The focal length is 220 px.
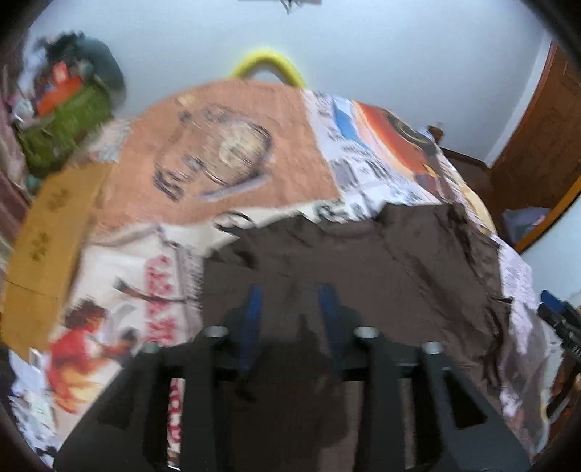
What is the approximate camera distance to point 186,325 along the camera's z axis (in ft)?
0.655

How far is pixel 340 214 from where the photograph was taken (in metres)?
0.288

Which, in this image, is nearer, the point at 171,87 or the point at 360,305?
the point at 360,305

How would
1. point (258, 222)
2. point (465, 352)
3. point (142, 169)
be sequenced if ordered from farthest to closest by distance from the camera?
point (142, 169) → point (258, 222) → point (465, 352)

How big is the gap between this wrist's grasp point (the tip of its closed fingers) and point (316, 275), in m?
0.082

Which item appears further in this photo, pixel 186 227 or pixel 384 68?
pixel 384 68

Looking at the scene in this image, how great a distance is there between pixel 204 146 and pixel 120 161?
195 millimetres

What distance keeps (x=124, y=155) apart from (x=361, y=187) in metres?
0.461

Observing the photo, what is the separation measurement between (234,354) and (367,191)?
0.278 meters

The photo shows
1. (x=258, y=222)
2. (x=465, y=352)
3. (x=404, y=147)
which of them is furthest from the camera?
(x=404, y=147)

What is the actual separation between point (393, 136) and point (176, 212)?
0.467 metres

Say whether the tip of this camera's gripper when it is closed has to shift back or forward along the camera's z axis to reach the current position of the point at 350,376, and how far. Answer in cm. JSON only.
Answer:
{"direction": "back", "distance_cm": 6.6}

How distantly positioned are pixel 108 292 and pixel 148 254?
0.274ft

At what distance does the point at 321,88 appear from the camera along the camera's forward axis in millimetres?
1070

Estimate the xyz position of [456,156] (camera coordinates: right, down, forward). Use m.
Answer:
(1.471, -0.689, 1.486)

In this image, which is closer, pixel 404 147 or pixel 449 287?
pixel 449 287

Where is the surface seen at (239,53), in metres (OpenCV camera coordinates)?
(-0.269, -0.938, 0.849)

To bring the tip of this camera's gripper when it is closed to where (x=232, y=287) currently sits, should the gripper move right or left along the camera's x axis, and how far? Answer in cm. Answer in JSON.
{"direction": "left", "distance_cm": 5.7}

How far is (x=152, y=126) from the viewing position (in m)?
0.367

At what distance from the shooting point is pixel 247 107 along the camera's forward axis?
406 millimetres

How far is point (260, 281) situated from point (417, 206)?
216 mm

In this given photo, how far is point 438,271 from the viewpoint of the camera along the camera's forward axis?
8.13 inches

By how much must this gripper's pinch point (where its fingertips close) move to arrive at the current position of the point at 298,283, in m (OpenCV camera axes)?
(0.007, 0.010, 0.072)

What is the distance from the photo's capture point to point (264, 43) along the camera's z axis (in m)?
0.816

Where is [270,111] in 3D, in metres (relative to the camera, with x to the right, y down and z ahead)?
(-0.044, -0.257, 0.415)

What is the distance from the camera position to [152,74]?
2.713 ft

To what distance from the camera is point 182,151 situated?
14.17 inches
